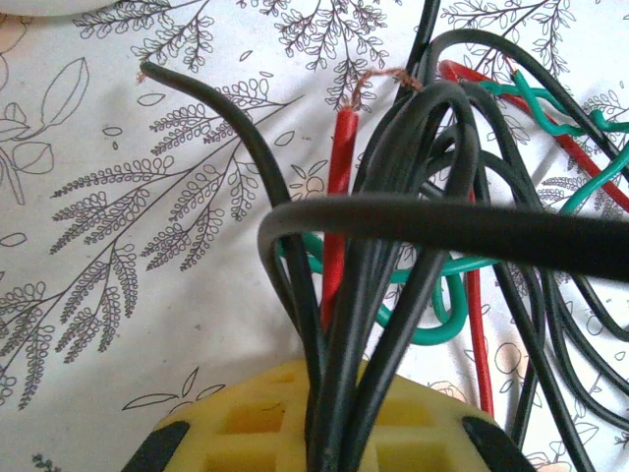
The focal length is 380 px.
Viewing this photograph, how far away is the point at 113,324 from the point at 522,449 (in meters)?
0.111

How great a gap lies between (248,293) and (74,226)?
0.045 m

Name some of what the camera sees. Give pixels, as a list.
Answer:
- red cable [341, 157]
- green cable [445, 326]

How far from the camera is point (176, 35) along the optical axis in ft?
0.349

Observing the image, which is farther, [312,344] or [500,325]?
[500,325]

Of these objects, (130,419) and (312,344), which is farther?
(130,419)

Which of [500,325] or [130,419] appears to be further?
[500,325]

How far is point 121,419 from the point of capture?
0.282ft

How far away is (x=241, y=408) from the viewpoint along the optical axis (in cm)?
7.2

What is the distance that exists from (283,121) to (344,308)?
73 millimetres

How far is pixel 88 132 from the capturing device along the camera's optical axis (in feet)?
0.317

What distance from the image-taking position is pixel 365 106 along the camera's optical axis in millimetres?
114

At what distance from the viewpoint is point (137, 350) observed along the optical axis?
0.089 meters

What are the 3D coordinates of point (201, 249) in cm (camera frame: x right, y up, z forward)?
(-2.9, -0.3, 9.7)

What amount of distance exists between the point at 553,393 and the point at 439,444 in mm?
61

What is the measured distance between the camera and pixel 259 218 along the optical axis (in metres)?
0.101

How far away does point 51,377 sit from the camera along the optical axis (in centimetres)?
8.5

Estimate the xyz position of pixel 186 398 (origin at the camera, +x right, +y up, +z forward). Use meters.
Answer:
(-0.031, -0.038, 0.089)
